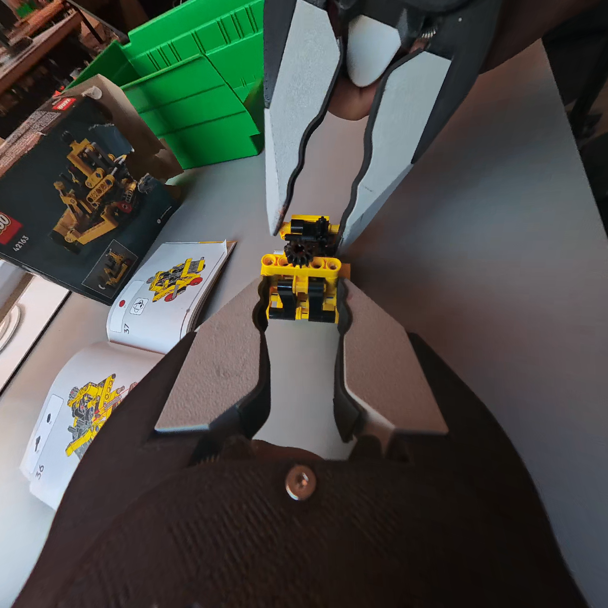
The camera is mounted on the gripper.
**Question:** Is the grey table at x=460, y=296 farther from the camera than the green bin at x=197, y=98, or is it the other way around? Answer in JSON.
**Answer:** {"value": "green bin"}

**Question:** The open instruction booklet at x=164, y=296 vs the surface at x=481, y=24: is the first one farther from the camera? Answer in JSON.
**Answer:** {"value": true}

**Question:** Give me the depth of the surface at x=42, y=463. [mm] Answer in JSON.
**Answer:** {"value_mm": 188}

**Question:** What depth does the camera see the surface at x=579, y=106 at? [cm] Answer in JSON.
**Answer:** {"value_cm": 51.6}

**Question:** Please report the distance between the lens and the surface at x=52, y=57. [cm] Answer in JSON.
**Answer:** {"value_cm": 132.1}

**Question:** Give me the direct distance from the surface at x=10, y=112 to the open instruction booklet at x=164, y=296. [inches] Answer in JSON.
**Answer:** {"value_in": 73.5}

